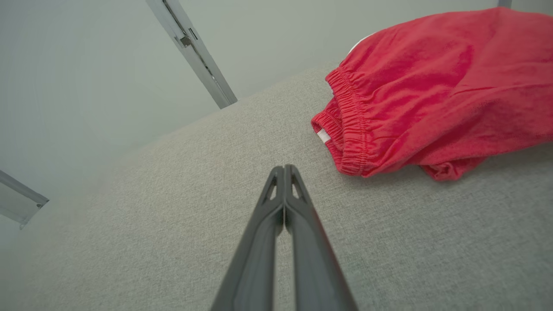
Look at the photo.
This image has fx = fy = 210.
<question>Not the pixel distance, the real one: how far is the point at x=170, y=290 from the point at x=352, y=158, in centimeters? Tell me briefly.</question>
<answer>Roughly 19.8 cm.</answer>
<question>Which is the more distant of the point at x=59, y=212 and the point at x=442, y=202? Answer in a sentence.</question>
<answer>The point at x=59, y=212, it's more distant.</answer>
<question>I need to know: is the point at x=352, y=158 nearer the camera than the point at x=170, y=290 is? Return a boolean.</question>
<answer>true</answer>
